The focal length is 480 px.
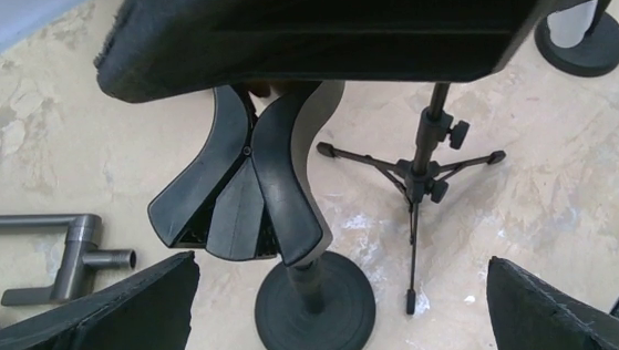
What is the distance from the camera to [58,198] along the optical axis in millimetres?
517

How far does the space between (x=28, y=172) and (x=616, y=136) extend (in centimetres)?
63.9

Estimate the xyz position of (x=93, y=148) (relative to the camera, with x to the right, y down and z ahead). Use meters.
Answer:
(-0.229, -0.027, 0.542)

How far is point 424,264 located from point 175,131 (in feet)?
0.998

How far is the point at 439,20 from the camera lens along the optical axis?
7.2 cm

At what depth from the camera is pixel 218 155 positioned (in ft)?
0.501

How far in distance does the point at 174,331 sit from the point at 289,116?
0.070 meters

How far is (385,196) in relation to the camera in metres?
0.487

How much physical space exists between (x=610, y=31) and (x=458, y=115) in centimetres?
23.1

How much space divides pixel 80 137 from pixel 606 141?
1.903 ft

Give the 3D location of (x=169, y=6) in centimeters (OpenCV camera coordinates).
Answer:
(-1.9, -2.4, 7.0)

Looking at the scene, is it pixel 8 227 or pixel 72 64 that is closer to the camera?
pixel 8 227

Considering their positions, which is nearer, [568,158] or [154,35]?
[154,35]

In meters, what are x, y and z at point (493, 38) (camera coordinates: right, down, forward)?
(0.031, -0.023, 0.078)

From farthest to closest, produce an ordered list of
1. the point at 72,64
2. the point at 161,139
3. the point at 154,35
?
the point at 72,64 > the point at 161,139 > the point at 154,35

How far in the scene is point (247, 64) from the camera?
0.089 m

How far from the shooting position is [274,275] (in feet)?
1.467

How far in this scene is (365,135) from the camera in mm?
522

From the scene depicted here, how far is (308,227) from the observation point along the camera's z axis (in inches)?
5.66

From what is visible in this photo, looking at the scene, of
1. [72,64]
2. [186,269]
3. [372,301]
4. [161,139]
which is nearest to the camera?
[186,269]

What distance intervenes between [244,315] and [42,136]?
30.5 centimetres

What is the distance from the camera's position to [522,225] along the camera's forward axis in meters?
0.460

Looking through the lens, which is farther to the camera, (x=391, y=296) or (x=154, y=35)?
(x=391, y=296)
